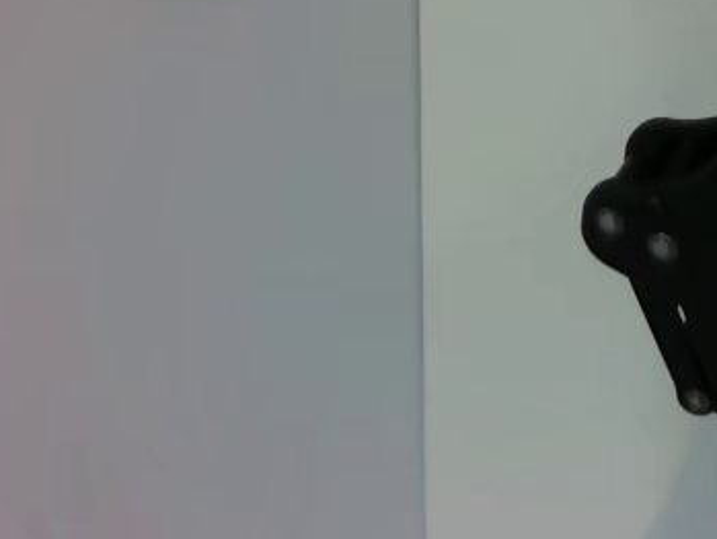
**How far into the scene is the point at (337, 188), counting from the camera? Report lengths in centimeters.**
About 27.1cm

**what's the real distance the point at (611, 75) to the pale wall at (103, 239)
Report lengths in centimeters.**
About 9.8cm

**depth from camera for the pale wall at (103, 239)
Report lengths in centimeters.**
About 23.3cm

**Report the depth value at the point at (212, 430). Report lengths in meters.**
About 0.240m

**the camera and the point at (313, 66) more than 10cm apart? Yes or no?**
Yes

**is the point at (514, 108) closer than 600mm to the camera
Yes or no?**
Yes

